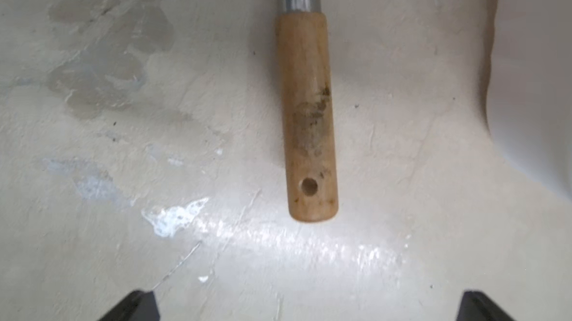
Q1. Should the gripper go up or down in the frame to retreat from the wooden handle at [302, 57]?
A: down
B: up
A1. A

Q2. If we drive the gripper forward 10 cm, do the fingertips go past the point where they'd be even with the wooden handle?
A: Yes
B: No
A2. A

